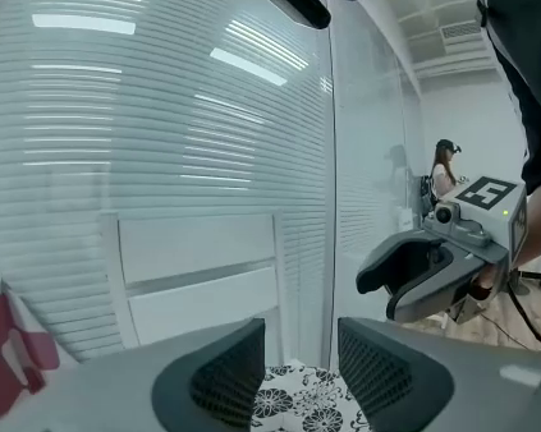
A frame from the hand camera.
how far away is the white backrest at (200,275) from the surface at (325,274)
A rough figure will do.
Roughly 0.54 m in a straight line.
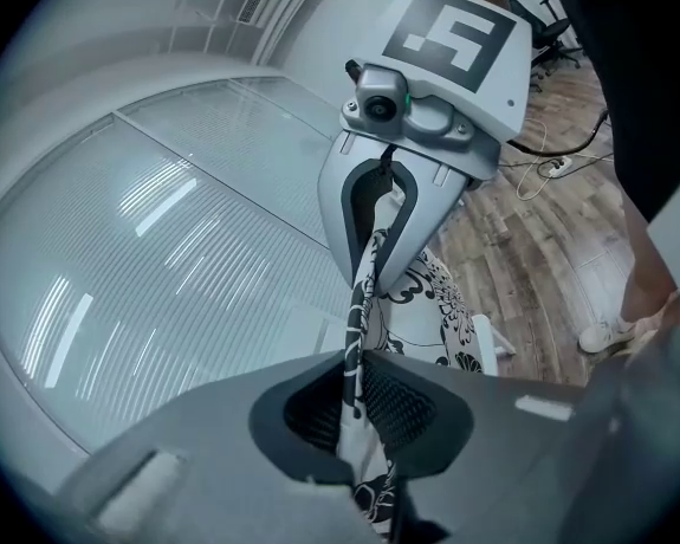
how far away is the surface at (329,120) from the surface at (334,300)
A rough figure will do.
Roughly 1.92 m in a straight line.
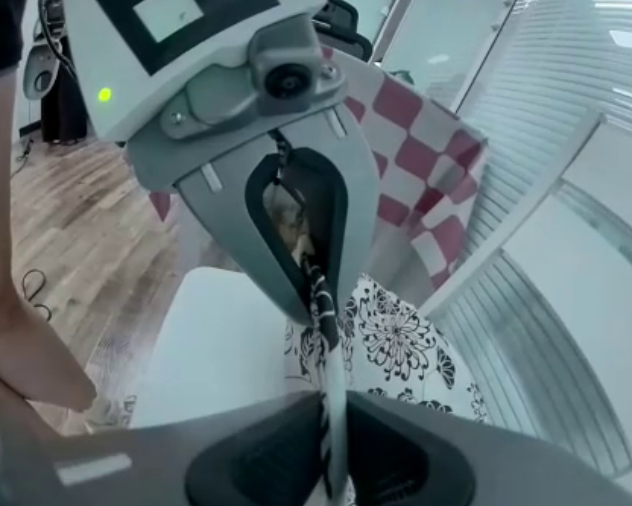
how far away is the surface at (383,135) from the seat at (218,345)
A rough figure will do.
Roughly 0.44 m in a straight line.
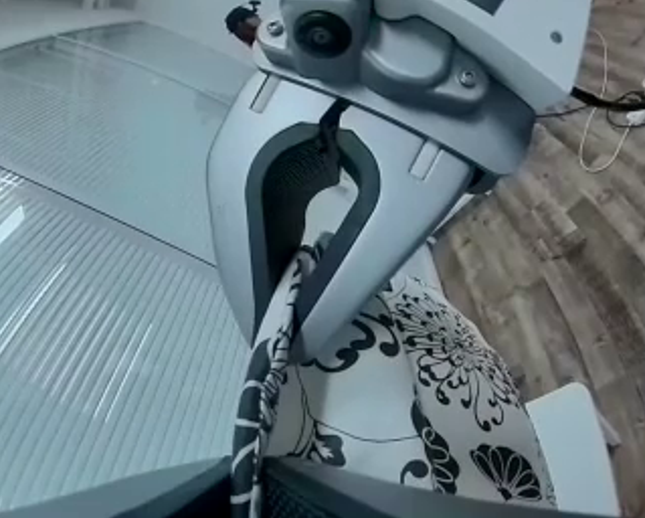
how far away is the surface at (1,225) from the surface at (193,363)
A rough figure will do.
Roughly 0.57 m in a straight line.
